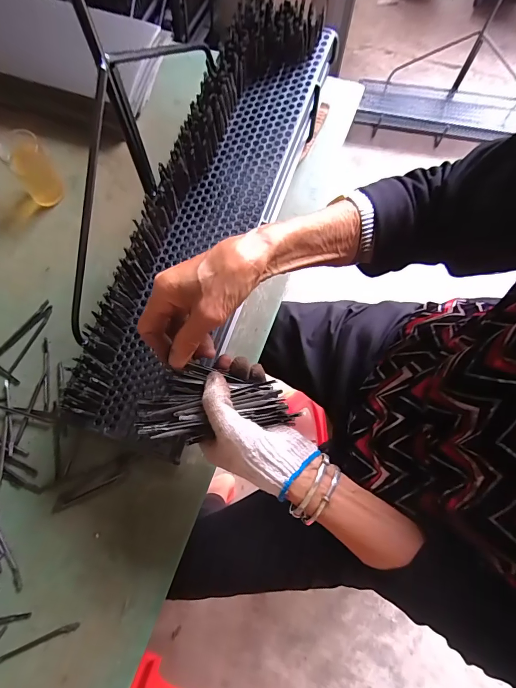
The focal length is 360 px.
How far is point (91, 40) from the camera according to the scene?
12.68 inches

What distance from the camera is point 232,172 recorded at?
48.3 cm

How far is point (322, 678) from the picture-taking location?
82.1cm

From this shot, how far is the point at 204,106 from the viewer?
46.6 centimetres

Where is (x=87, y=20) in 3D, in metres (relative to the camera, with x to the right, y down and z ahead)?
(-0.137, -0.250, 0.310)

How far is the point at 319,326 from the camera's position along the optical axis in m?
0.57

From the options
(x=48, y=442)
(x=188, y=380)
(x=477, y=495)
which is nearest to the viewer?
(x=477, y=495)

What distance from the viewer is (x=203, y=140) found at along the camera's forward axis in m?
0.45

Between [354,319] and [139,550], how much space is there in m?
0.43

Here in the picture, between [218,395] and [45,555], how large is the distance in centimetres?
32.7

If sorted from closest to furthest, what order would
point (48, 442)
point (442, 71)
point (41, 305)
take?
point (48, 442), point (41, 305), point (442, 71)

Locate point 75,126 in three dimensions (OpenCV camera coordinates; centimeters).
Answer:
(-30.3, -34.7, 61.6)

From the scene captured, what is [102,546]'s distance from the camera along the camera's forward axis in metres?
0.40

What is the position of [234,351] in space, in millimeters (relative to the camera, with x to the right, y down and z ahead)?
(-35, 16, 500)

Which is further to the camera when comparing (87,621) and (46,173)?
(46,173)

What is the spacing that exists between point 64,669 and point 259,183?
2.071ft

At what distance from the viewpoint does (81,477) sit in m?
0.43

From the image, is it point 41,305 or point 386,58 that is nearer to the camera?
point 41,305

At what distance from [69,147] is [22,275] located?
0.24 meters

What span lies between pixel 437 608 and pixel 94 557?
37.4 cm

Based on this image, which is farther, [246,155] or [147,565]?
[246,155]

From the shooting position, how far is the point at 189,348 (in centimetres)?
32.3

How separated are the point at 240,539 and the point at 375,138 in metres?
1.42
